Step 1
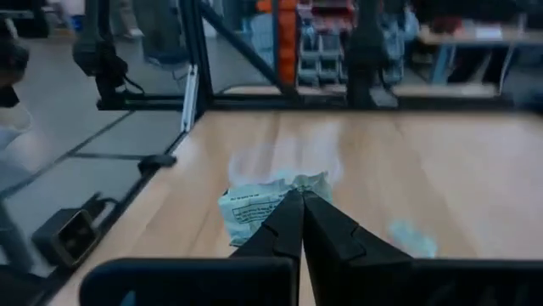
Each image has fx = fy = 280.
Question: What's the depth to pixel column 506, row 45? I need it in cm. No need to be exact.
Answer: 190cm

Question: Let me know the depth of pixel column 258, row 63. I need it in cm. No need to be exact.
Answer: 59cm

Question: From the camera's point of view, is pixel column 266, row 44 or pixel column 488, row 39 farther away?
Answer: Pixel column 266, row 44

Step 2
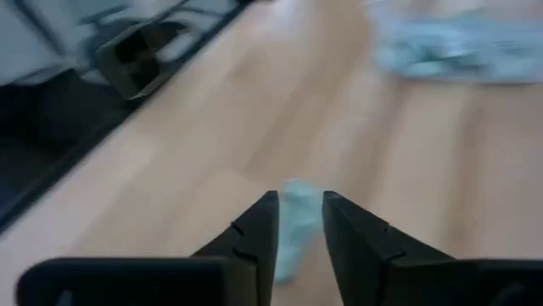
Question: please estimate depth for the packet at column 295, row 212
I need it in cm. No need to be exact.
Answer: 15cm

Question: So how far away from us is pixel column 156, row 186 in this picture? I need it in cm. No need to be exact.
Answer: 17cm

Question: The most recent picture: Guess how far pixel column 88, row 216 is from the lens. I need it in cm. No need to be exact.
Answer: 17cm

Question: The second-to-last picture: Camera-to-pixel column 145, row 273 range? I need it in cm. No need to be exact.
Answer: 3cm

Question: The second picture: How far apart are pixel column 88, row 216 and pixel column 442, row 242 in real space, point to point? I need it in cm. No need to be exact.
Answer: 20cm

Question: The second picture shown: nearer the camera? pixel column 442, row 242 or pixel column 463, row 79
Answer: Pixel column 442, row 242

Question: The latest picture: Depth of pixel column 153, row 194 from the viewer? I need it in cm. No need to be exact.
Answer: 17cm

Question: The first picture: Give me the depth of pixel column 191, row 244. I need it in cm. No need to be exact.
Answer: 31cm

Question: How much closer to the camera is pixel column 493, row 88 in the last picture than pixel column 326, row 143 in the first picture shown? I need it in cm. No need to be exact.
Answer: 30cm

